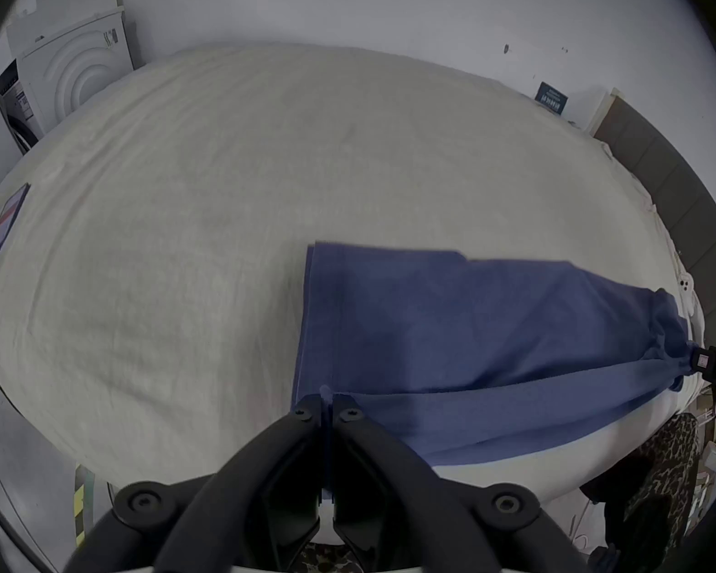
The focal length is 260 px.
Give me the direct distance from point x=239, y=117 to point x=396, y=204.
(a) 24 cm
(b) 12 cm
a
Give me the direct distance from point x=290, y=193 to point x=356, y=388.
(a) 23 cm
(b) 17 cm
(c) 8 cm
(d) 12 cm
b
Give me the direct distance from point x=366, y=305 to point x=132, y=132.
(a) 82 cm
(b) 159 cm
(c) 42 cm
c
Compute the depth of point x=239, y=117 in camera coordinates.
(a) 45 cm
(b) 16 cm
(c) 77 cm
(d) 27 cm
d
